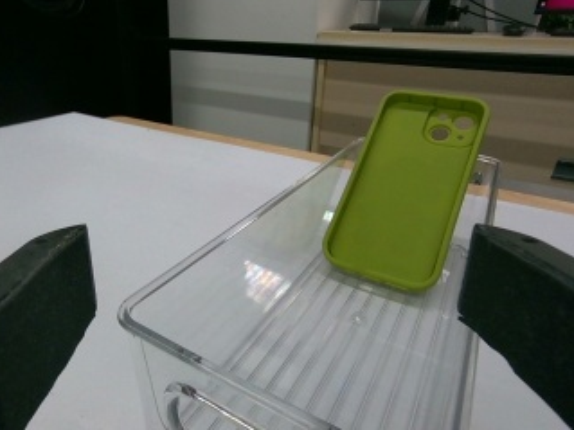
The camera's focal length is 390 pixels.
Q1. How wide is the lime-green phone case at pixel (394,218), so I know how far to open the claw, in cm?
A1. 7.4 centimetres.

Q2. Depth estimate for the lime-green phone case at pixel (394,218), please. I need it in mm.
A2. 265 millimetres.

